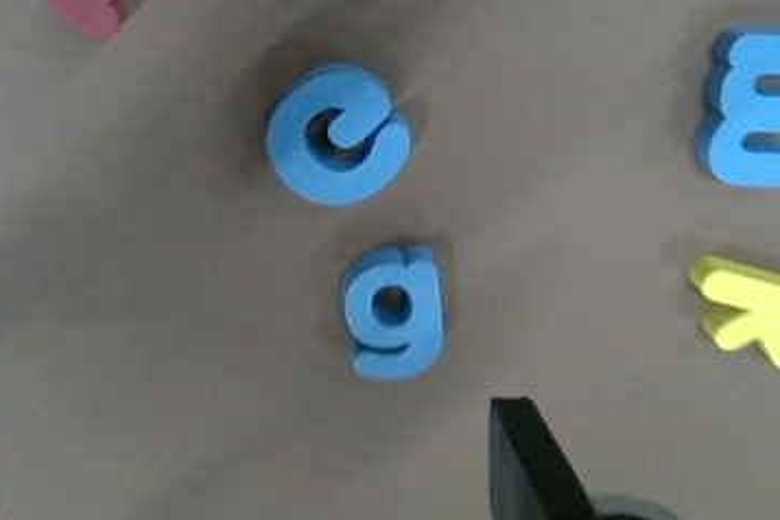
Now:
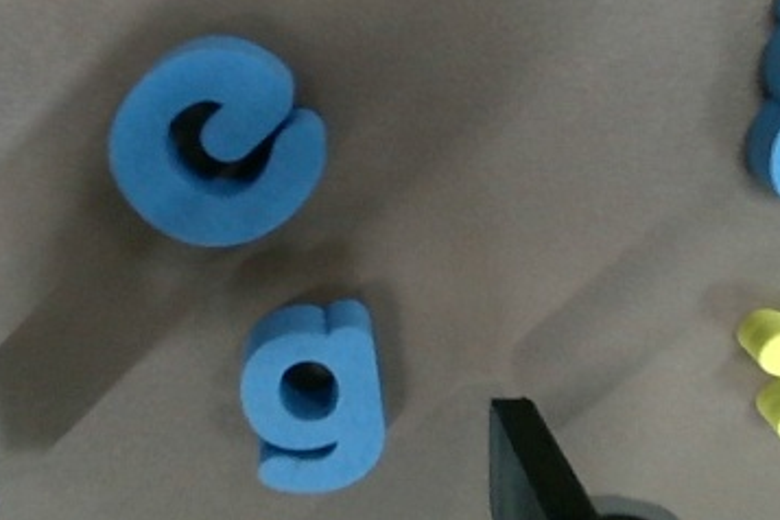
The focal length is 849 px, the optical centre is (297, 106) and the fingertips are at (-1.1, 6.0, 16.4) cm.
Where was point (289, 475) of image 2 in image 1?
[375, 366]
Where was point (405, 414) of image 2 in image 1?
[458, 323]
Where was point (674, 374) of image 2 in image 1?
[644, 302]
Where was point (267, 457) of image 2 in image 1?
[360, 353]
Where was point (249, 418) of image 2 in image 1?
[349, 324]
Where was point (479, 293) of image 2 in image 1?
[510, 241]
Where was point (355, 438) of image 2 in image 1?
[422, 340]
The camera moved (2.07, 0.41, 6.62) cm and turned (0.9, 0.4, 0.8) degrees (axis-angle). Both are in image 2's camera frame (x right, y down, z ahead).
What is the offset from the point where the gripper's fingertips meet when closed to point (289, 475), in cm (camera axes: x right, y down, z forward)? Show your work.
Match in image 1: (375, 366)
Lens distortion: small
With the camera's turn undone = (375, 366) rotated by (-0.9, -0.4, -0.8) degrees = (373, 379)
Disparity in y = 379 - 475 = -96 px
Pixels from centre = 379 - 106 = 273 px
Depth = (focal length * move down - pixels from centre * move ahead) / disparity = (849 * 0.41 - 273 * 6.62) / (-96) = (348.09 - 1807.26) / (-96) = -1459.17 / (-96) = 15.2 cm
Right of the camera = (x - centre x) * depth / focal length = (289 - 297) * 15.2 / 849 = -0.1 cm
Down from the camera = (y - centre y) * depth / focal length = (475 - 106) * 15.2 / 849 = 6.6 cm
From the fingertips = (right, down, depth) - fingertips = (-0.1, 6.6, 15.2) - (-1.1, 6.0, 16.4) = (1.0, 0.6, -1.2) cm
If I closed now, would that point be between the fingertips? yes
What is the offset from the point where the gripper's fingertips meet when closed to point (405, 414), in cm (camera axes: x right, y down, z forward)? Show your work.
Match in image 1: (458, 323)
Lens distortion: small
With the camera's turn undone = (458, 323) rotated by (-0.9, -0.4, -0.8) degrees = (456, 335)
Disparity in y = 335 - 414 = -79 px
Pixels from centre = 335 - 106 = 229 px
Depth = (focal length * move down - pixels from centre * move ahead) / disparity = (849 * 0.41 - 229 * 6.62) / (-79) = (348.09 - 1515.98) / (-79) = -1167.89 / (-79) = 14.8 cm
Right of the camera = (x - centre x) * depth / focal length = (405 - 297) * 14.8 / 849 = 1.9 cm
Down from the camera = (y - centre y) * depth / focal length = (414 - 106) * 14.8 / 849 = 5.4 cm
From the fingertips = (right, down, depth) - fingertips = (1.9, 5.4, 14.8) - (-1.1, 6.0, 16.4) = (3.0, -0.6, -1.6) cm
If I closed now, would that point be between the fingertips? maybe
